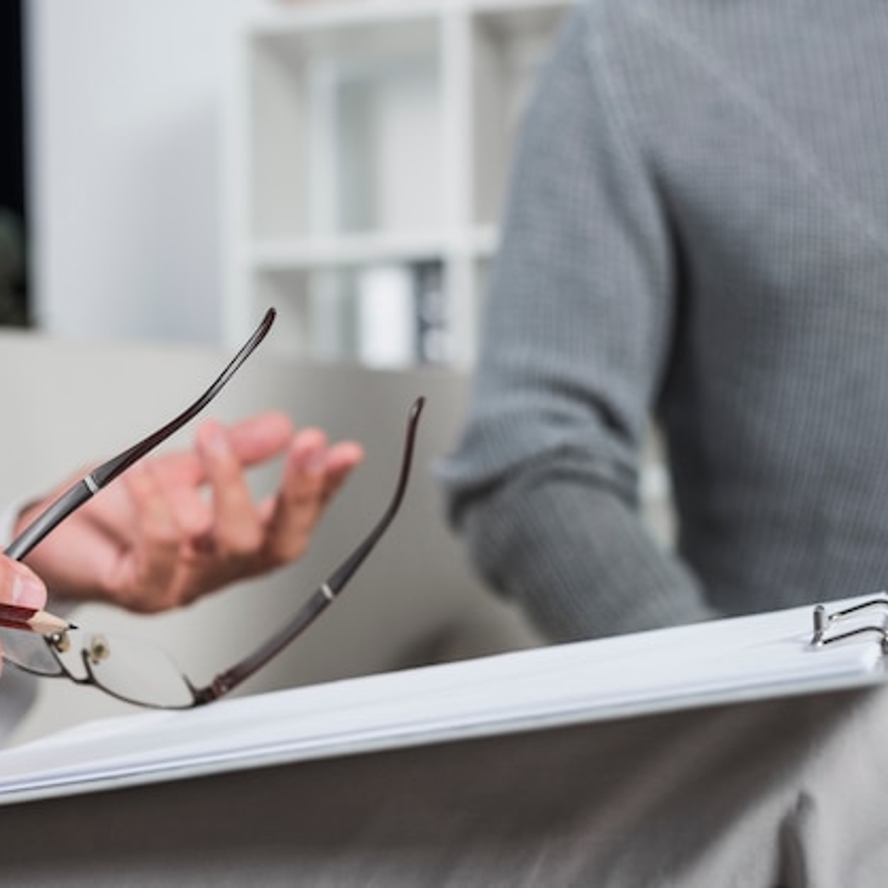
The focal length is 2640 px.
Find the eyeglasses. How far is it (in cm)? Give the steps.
Pixel: (141, 657)
Opposite edges: (35, 674), (421, 406)
Span in pixels = sqrt((421 - 35)^2 + (674 - 406)^2) = 470 px
True span ≈ 13.6 cm
Distance from the camera = focal length * true span / span in pixels = 2640 * 13.6 / 470 = 76.4 cm
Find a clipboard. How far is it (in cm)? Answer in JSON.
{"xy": [430, 704], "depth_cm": 61.4}
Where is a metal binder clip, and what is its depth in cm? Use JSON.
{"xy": [884, 632], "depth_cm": 60.0}
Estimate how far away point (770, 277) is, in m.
1.098
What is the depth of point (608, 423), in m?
1.157
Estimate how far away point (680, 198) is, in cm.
112.3
